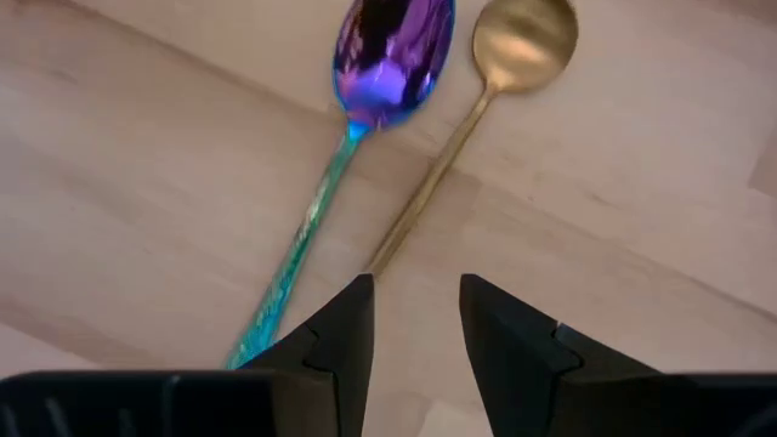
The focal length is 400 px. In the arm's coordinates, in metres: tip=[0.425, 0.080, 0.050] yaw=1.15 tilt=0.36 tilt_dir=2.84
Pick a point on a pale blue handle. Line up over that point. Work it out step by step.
Pale blue handle: pixel (257, 339)
Spot straight below the gripper: (417, 265)
Gap right in the image ~ -0.066 m
Gap up in the image ~ -0.031 m
Image right, in the arm's axes = (cos(yaw), sin(yaw)) = (cos(1.15), sin(1.15)) = (0.408, 0.913)
Image up, in the arm's axes = (-sin(yaw), cos(yaw)) = (-0.913, 0.408)
Move = gap right * image right + gap up * image up = -0.066 * (0.408, 0.913) + (-0.031) * (-0.913, 0.408) = (0.001, -0.073) m
Goal = tip + move = (0.425, 0.080) + (0.001, -0.073) = (0.426, 0.007) m
Distance to move = sqrt(0.001**2 + (-0.073)**2) = 0.073 m
Lined up before the move (within 0.02 m)? 0.073 >= 0.02, so no
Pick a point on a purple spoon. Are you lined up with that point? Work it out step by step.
Purple spoon: pixel (397, 30)
Spot straight below the gripper: (417, 265)
Gap right in the image ~ -0.008 m
Gap up in the image ~ 0.085 m
Image right, in the arm's axes = (cos(yaw), sin(yaw)) = (cos(1.15), sin(1.15)) = (0.408, 0.913)
Image up, in the arm's axes = (-sin(yaw), cos(yaw)) = (-0.913, 0.408)
Move = gap right * image right + gap up * image up = -0.008 * (0.408, 0.913) + 0.085 * (-0.913, 0.408) = (-0.081, 0.027) m
Goal = tip + move = (0.425, 0.080) + (-0.081, 0.027) = (0.344, 0.107) m
Distance to move = sqrt((-0.081)**2 + 0.027**2) = 0.085 m
Lined up (within 0.02 m)? 0.085 >= 0.02, so no
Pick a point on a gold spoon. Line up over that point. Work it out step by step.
Gold spoon: pixel (525, 38)
Spot straight below the gripper: (417, 265)
Gap right in the image ~ 0.040 m
Gap up in the image ~ 0.087 m
Image right, in the arm's axes = (cos(yaw), sin(yaw)) = (cos(1.15), sin(1.15)) = (0.408, 0.913)
Image up, in the arm's axes = (-sin(yaw), cos(yaw)) = (-0.913, 0.408)
Move = gap right * image right + gap up * image up = 0.040 * (0.408, 0.913) + 0.087 * (-0.913, 0.408) = (-0.063, 0.072) m
Goal = tip + move = (0.425, 0.080) + (-0.063, 0.072) = (0.362, 0.152) m
Distance to move = sqrt((-0.063)**2 + 0.072**2) = 0.096 m
Lined up before the move (within 0.02 m)? 0.096 >= 0.02, so no
